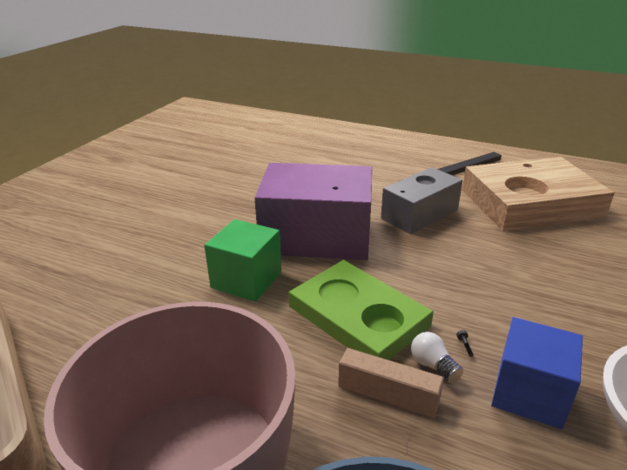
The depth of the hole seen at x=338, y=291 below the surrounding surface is 3 mm.
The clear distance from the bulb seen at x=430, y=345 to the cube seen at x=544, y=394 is 19 mm.
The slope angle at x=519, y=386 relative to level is 90 deg.
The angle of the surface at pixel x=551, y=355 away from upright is 90 deg.
